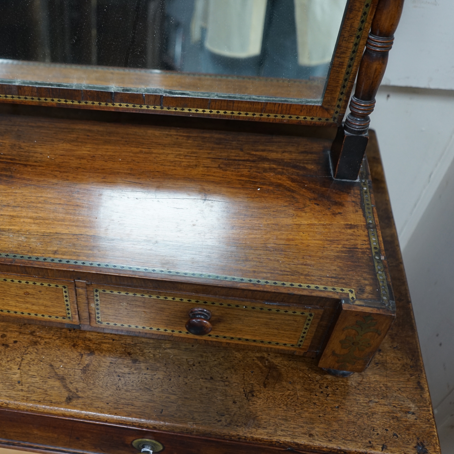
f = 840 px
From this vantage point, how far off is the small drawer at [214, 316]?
0.759 m
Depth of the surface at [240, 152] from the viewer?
0.845 m
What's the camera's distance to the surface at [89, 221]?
0.772 m
